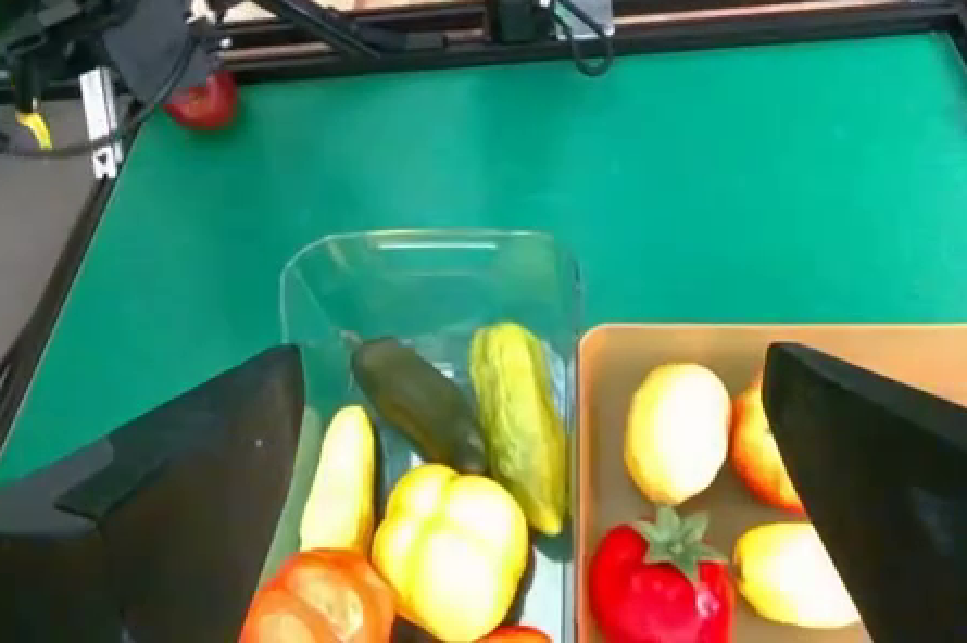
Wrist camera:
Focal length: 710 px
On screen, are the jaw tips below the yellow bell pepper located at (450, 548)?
No.
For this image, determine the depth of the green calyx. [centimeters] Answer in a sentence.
The distance from the camera to the green calyx comes out to 33.7 cm.
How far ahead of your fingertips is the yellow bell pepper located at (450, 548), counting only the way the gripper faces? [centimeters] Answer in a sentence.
In the pointing direction, the distance still to close between the jaws and the yellow bell pepper located at (450, 548) is 16.1 cm.
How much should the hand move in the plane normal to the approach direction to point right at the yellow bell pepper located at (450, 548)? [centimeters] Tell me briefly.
Shift 2.5 cm left and 18.7 cm down.
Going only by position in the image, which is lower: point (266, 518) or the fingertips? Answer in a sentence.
Point (266, 518) is lower in the image.
